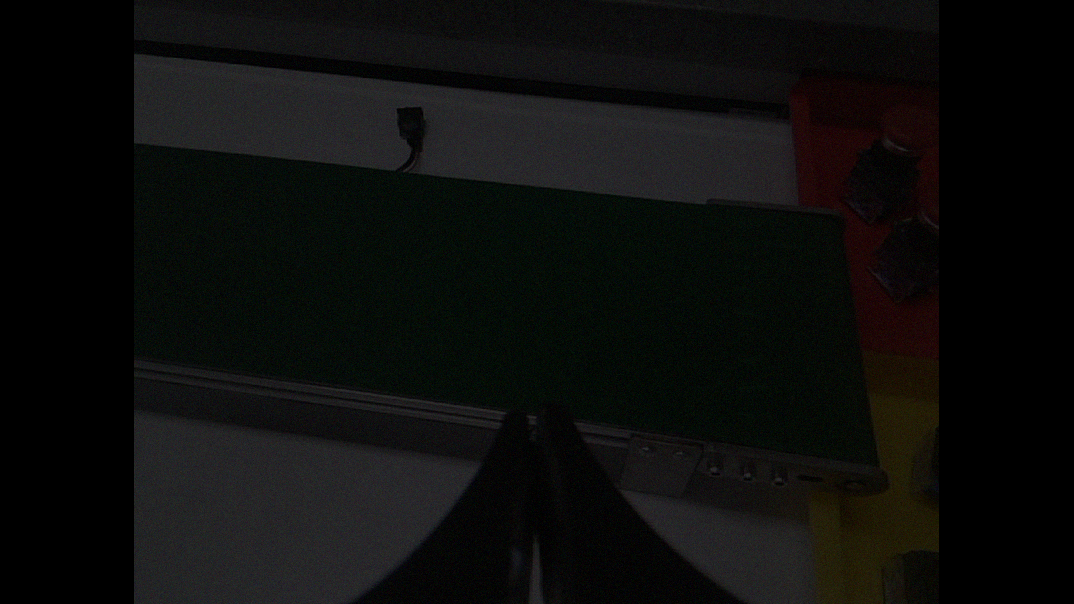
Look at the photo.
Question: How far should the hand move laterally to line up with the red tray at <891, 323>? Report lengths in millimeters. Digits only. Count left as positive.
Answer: -222

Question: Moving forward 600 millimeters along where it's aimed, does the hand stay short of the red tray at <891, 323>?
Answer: No.

